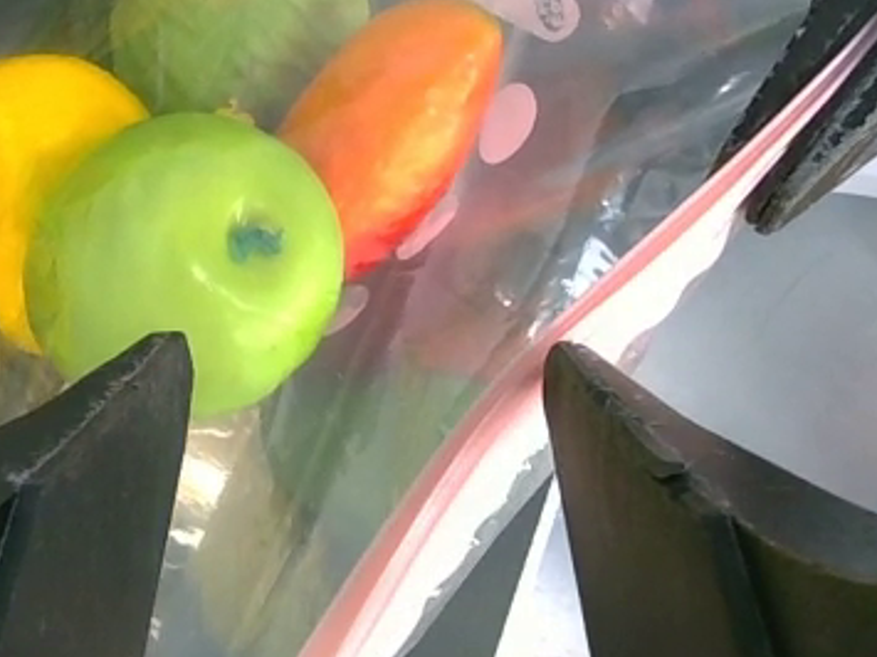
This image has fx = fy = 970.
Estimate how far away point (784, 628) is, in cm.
6.4
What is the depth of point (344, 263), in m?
0.247
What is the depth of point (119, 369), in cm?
12.5
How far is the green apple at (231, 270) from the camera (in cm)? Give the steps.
Physical size ≈ 7.5 cm
Endpoints: (41, 216), (338, 301)
Size in pixels = sqrt((338 - 41)^2 + (301 - 216)^2) = 309 px
Depth = focal length * physical size / size in pixels = 970 * 7.5 / 309 = 23.5 cm
